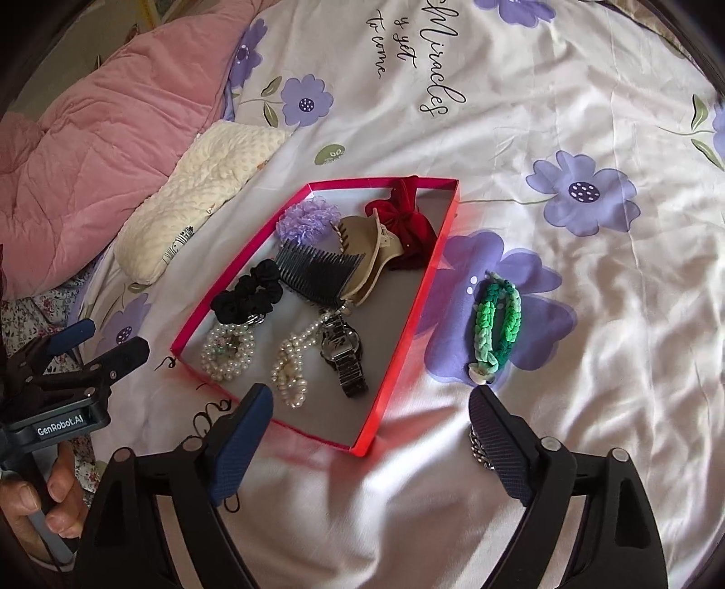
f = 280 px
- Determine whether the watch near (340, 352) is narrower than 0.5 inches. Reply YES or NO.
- NO
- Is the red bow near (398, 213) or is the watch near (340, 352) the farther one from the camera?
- the red bow
